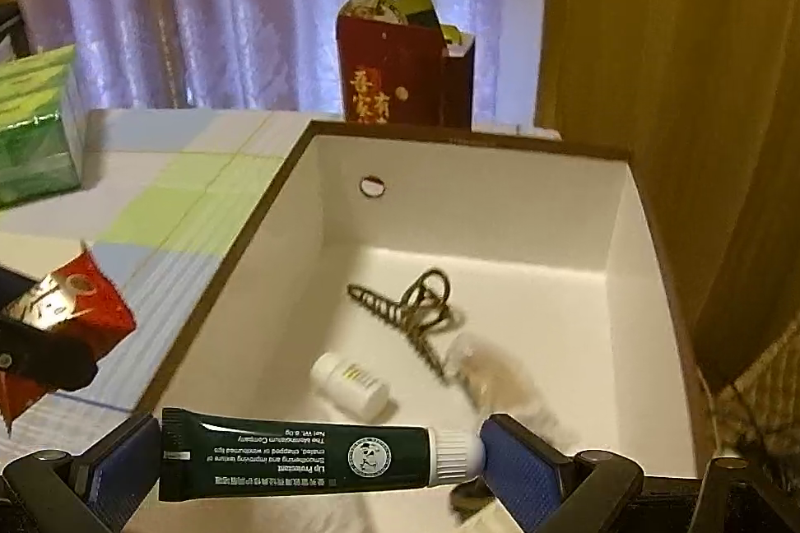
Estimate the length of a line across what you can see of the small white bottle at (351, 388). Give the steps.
True span ≈ 5.2 cm
Edge pixels: (313, 363), (383, 409)
Span in pixels = sqrt((383 - 313)^2 + (409 - 363)^2) = 84 px
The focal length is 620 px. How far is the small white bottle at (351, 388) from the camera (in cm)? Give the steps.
Depth = focal length * true span / span in pixels = 620 * 5.2 / 84 = 38.4 cm
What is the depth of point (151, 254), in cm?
53.6
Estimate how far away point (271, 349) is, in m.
0.414
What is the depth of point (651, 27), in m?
0.561
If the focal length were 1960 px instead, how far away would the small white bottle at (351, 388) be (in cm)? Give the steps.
Depth = focal length * true span / span in pixels = 1960 * 5.2 / 84 = 121.3 cm
